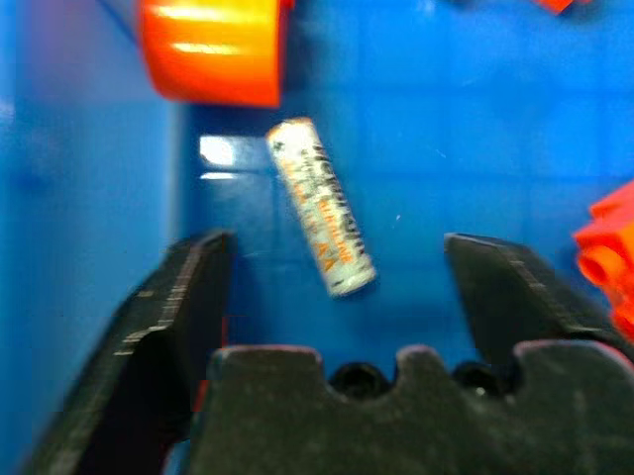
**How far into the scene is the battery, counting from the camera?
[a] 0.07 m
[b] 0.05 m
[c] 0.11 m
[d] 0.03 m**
[c]

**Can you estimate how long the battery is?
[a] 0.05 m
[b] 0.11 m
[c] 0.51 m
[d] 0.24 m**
[a]

